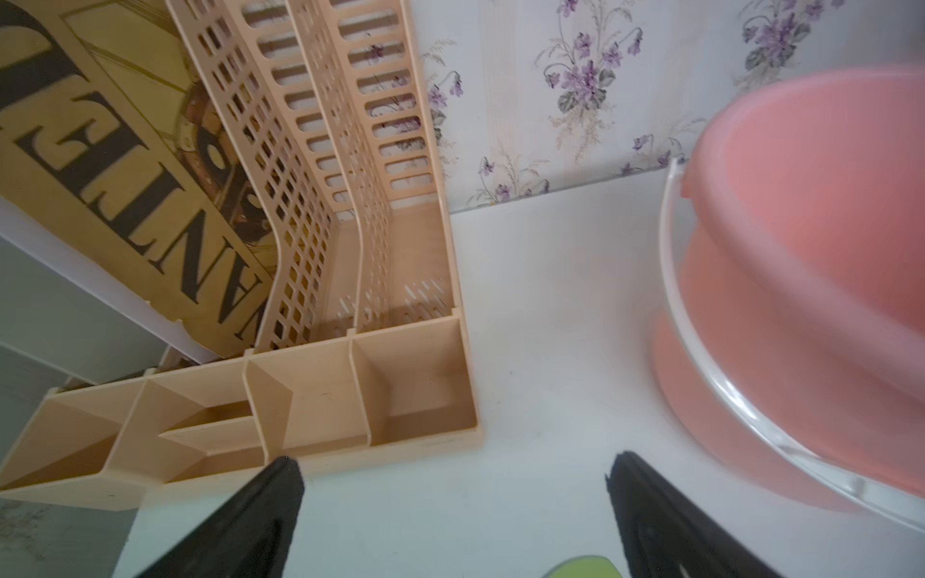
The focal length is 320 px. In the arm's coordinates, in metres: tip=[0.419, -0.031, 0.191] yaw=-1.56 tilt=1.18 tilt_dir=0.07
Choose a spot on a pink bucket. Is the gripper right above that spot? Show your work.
Pink bucket: pixel (810, 250)
Spot straight below the gripper: (492, 533)
Gap right in the picture ≈ 0.259 m
Gap up in the picture ≈ 0.156 m
Picture right, in the arm's axes = (cos(yaw), sin(yaw)) = (cos(-1.56), sin(-1.56)) = (0.011, -1.000)
Picture up, in the arm's axes = (-sin(yaw), cos(yaw)) = (1.000, 0.011)
Move = gap right × picture right + gap up × picture up = 0.259 × (0.011, -1.000) + 0.156 × (1.000, 0.011) = (0.159, -0.257) m
New position = tip + move = (0.419, -0.031) + (0.159, -0.257) = (0.578, -0.288) m
Length of the move = √(0.159² + (-0.257)²) = 0.302 m
Lined up (within 0.02 m)? 0.302 ≥ 0.02, so no
